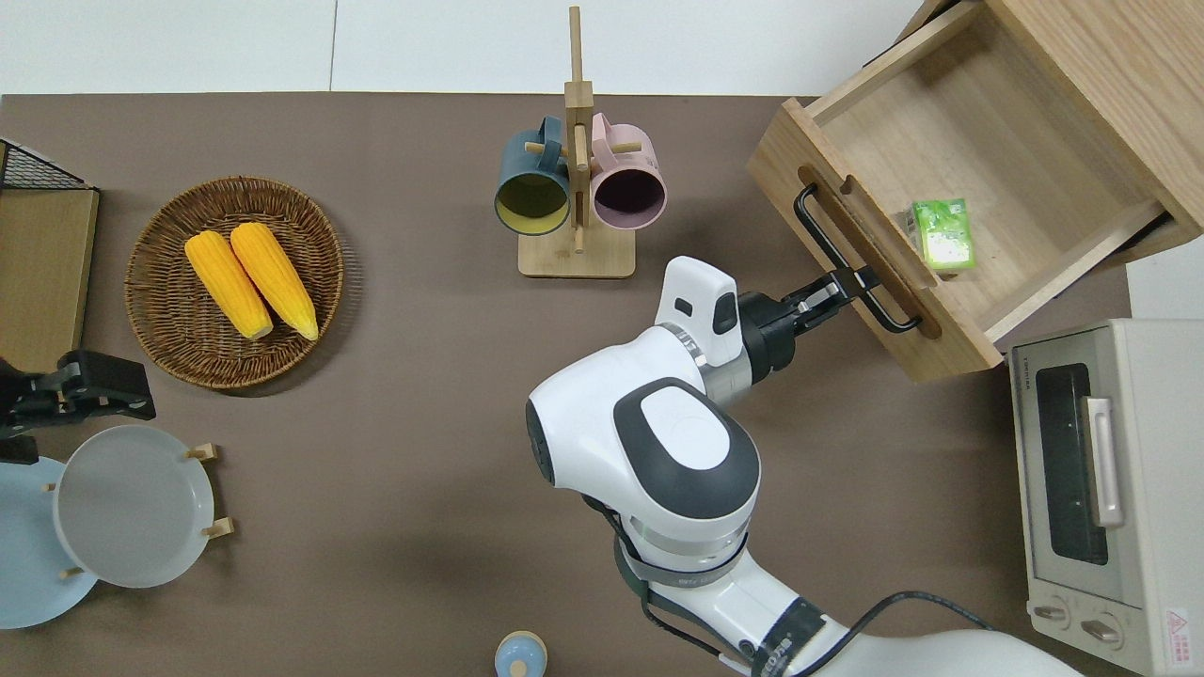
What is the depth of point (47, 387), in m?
0.427
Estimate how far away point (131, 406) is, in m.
0.494
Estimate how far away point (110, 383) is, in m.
0.447
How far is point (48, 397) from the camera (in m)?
0.428
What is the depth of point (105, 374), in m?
0.450
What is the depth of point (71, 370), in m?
0.427
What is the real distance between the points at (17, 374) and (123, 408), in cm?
7.4
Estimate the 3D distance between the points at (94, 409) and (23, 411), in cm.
4.0
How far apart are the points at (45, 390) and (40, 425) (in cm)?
2.9
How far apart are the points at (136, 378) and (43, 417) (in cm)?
5.7
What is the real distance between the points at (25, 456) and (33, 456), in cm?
0.7
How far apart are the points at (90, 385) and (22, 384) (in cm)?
3.5
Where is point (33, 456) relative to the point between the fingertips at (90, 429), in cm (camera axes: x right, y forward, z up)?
-3.7, -1.0, -2.0
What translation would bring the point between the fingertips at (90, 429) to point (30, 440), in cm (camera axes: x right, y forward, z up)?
-4.2, -0.7, -0.8
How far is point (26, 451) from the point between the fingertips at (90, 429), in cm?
4.4
